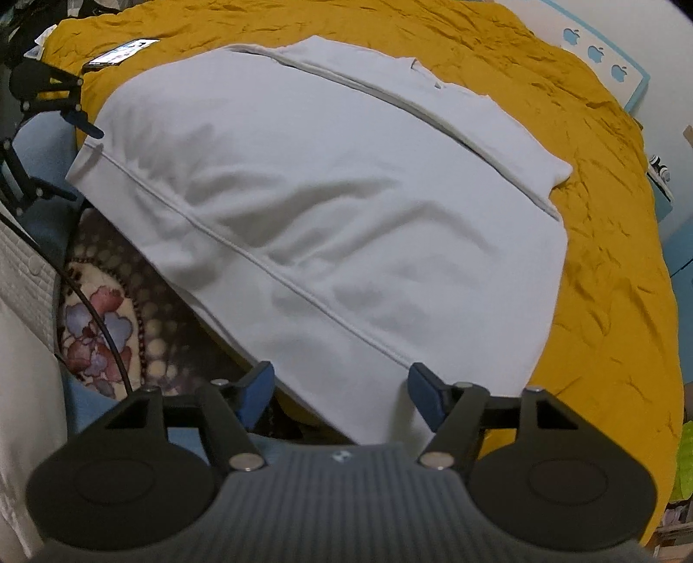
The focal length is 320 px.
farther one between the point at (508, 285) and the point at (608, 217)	the point at (608, 217)
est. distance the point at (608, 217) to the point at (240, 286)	57.5 cm
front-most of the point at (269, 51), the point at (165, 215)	the point at (165, 215)
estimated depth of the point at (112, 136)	24.0 cm
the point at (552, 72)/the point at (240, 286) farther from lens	the point at (552, 72)
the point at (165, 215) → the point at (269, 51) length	32.2 cm
